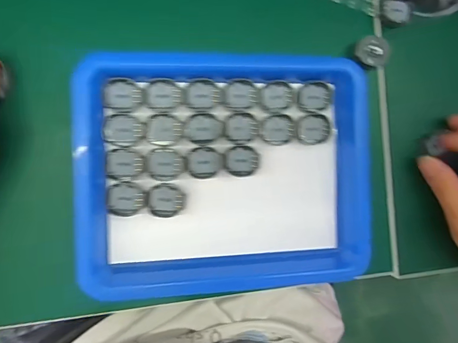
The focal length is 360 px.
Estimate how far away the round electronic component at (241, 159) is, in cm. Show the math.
Edges: (224, 161), (259, 161)
Physical size ≈ 2.7 cm
Size in pixels = 259 − 224 = 35 px
Depth = focal length × physical size ÷ size in pixels = 360 × 2.7 ÷ 35 = 27.8 cm
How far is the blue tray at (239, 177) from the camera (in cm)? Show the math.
Edges: (72, 177), (370, 177)
Physical size ≈ 23.3 cm
Size in pixels = 370 − 72 = 298 px
Depth = focal length × physical size ÷ size in pixels = 360 × 23.3 ÷ 298 = 28.1 cm
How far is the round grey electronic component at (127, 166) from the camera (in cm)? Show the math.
Edges: (106, 164), (144, 164)
Physical size ≈ 2.8 cm
Size in pixels = 144 − 106 = 38 px
Depth = focal length × physical size ÷ size in pixels = 360 × 2.8 ÷ 38 = 26.5 cm
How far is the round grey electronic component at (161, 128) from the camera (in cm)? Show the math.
Edges: (146, 130), (182, 130)
Physical size ≈ 2.7 cm
Size in pixels = 182 − 146 = 36 px
Depth = focal length × physical size ÷ size in pixels = 360 × 2.7 ÷ 36 = 27.0 cm
